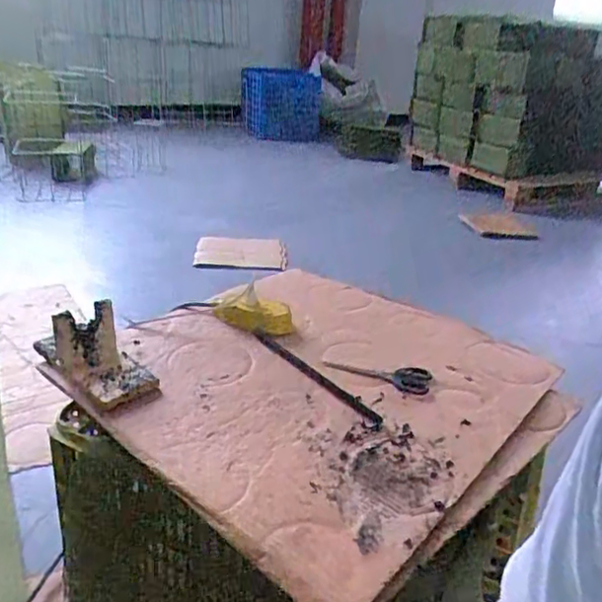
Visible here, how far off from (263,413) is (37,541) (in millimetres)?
504

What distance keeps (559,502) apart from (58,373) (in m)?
0.65

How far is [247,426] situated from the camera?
0.70 metres

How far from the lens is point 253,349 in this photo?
855mm

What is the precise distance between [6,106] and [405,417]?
2505mm

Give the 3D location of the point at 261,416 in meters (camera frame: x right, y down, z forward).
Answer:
(-0.051, 0.147, 0.713)

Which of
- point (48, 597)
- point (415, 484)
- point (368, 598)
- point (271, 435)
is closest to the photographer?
point (368, 598)

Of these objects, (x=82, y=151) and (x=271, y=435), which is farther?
(x=82, y=151)

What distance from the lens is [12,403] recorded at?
1.19 metres

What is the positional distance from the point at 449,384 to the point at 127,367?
1.472ft

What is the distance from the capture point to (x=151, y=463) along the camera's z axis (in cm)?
62.9

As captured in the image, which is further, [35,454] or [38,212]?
[38,212]

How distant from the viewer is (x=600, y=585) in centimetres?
30.1

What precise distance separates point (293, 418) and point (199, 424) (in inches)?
4.58

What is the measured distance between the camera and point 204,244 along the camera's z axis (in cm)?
211.5

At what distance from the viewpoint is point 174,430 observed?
0.68 metres

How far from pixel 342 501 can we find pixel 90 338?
1.347ft

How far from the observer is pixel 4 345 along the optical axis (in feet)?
4.58

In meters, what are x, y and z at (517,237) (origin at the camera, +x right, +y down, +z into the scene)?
(1.031, -0.303, 2.687)

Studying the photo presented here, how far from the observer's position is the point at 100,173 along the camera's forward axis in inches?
99.32

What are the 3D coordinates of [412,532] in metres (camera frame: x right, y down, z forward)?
(0.111, 0.231, 0.563)

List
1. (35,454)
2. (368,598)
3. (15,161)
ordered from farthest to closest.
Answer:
(15,161) → (35,454) → (368,598)

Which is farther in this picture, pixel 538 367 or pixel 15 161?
pixel 15 161
